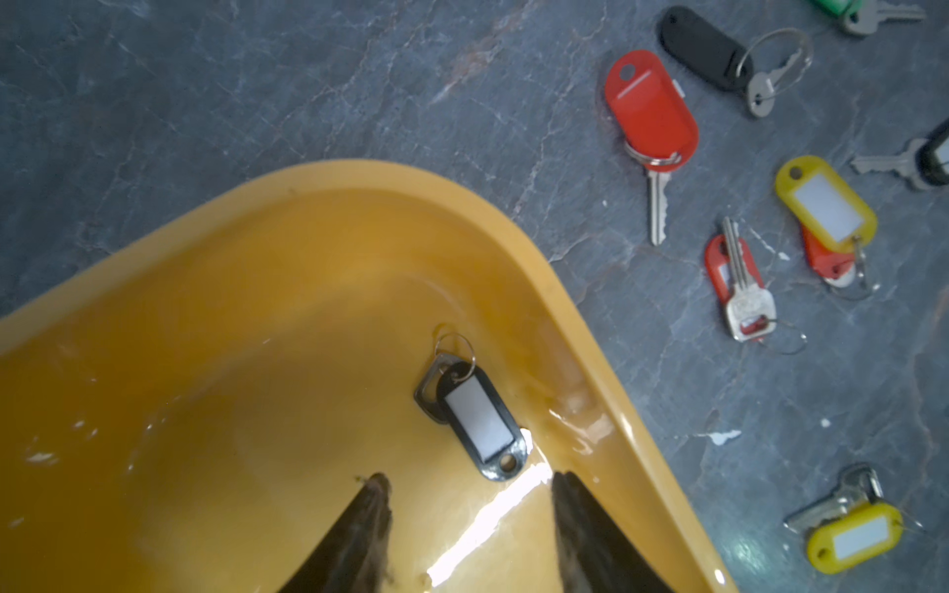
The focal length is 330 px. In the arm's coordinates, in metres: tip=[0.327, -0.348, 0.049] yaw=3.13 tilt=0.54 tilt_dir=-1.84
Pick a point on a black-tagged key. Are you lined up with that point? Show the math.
Black-tagged key: at (472, 406)
Spot straight below the gripper: (458, 441)
Offset right in the image ~ 0.005 m
Offset up in the image ~ 0.013 m
Image right, in the arm's axes = (cos(yaw), sin(yaw)) = (cos(3.13), sin(3.13)) = (-1.000, 0.012)
Image up, in the arm's axes = (-sin(yaw), cos(yaw)) = (-0.012, -1.000)
Move = offset right * image right + offset up * image up = 0.005 * (-1.000, 0.012) + 0.013 * (-0.012, -1.000) = (-0.005, -0.013) m
Target = tip + move = (0.327, -0.348) + (-0.005, -0.013) = (0.322, -0.361) m
Length of the move = sqrt((-0.005)**2 + (-0.013)**2) = 0.014 m
Lined up (within 0.02 m)? 0.014 < 0.02, so yes
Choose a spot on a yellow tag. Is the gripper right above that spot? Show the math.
Yellow tag: at (818, 196)
Spot straight below the gripper: (458, 441)
Offset right in the image ~ 0.168 m
Offset up in the image ~ 0.097 m
Image right, in the arm's axes = (cos(yaw), sin(yaw)) = (cos(3.13), sin(3.13)) = (-1.000, 0.012)
Image up, in the arm's axes = (-sin(yaw), cos(yaw)) = (-0.012, -1.000)
Move = offset right * image right + offset up * image up = 0.168 * (-1.000, 0.012) + 0.097 * (-0.012, -1.000) = (-0.169, -0.095) m
Target = tip + move = (0.327, -0.348) + (-0.169, -0.095) = (0.158, -0.443) m
Length of the move = sqrt((-0.169)**2 + (-0.095)**2) = 0.194 m
Lined up (within 0.02 m)? 0.194 >= 0.02, so no
